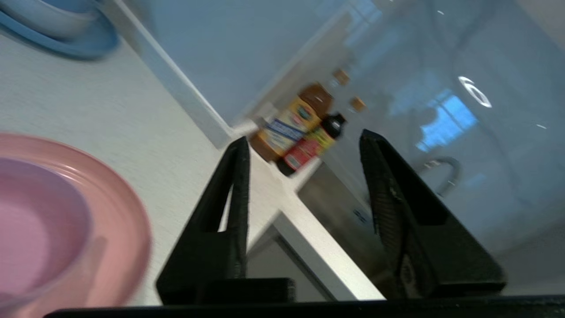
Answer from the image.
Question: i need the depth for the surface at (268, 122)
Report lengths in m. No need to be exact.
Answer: 0.65 m

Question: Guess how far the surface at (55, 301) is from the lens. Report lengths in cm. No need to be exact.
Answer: 24 cm

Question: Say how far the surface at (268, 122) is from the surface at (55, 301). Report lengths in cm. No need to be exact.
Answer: 48 cm

